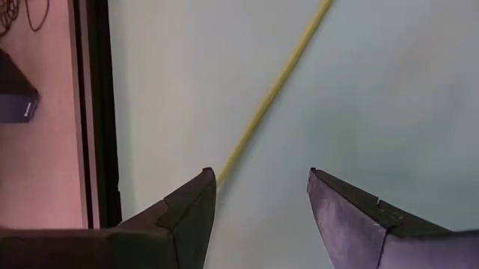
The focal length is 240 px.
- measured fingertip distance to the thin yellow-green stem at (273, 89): 2 in
